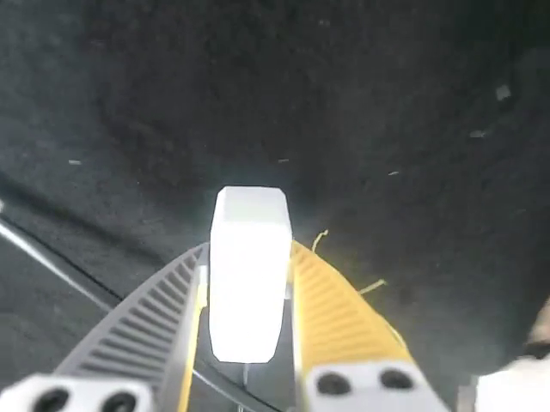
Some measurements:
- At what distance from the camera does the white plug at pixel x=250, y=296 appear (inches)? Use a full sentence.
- The white plug at pixel x=250, y=296 has a depth from the camera of 4.5 in.
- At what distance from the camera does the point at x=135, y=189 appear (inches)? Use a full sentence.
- The point at x=135, y=189 has a depth from the camera of 4.8 in.
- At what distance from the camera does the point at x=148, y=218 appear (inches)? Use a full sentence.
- The point at x=148, y=218 has a depth from the camera of 5.0 in.
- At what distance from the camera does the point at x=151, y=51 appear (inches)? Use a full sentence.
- The point at x=151, y=51 has a depth from the camera of 4.2 in.
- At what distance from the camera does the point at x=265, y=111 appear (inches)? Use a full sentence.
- The point at x=265, y=111 has a depth from the camera of 4.5 in.
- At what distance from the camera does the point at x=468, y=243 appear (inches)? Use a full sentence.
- The point at x=468, y=243 has a depth from the camera of 5.6 in.
